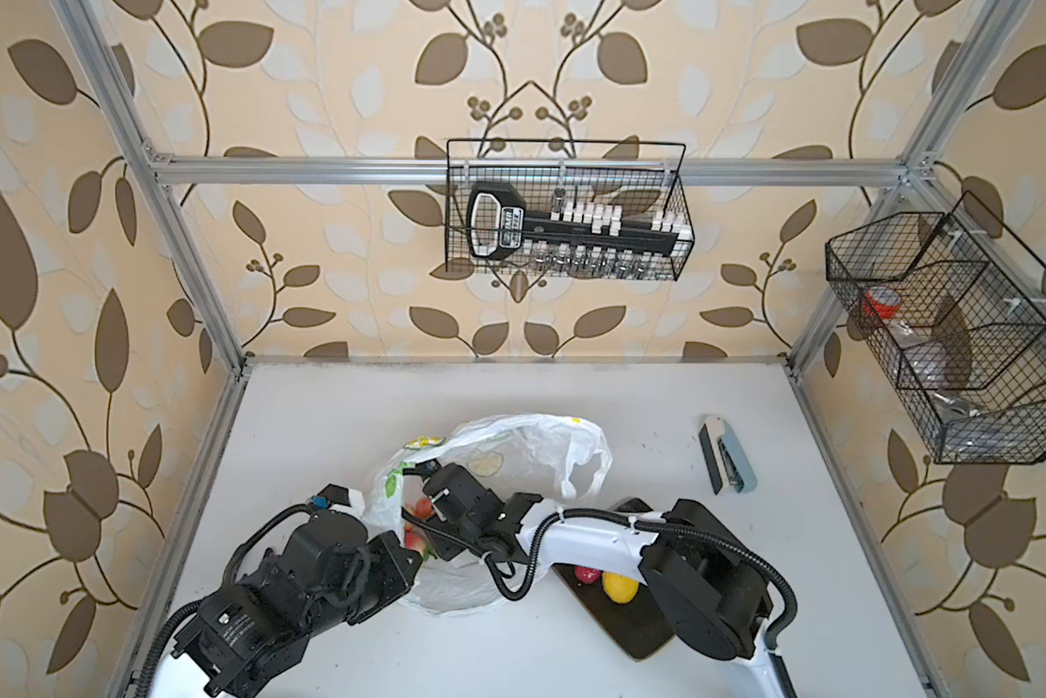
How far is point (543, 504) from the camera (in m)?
0.70
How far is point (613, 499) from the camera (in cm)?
101.9
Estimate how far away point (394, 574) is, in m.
0.62
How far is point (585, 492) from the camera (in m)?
0.81
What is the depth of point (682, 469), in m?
1.05
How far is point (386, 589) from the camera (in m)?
0.62
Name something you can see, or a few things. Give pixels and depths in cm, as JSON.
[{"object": "grey blue stapler", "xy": [722, 453], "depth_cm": 104.3}]
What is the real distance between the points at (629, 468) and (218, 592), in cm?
74.2
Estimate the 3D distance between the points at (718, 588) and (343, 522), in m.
0.35
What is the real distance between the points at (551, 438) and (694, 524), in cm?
26.2
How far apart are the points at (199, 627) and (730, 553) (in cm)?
47.4
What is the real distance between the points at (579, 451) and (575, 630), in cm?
29.9
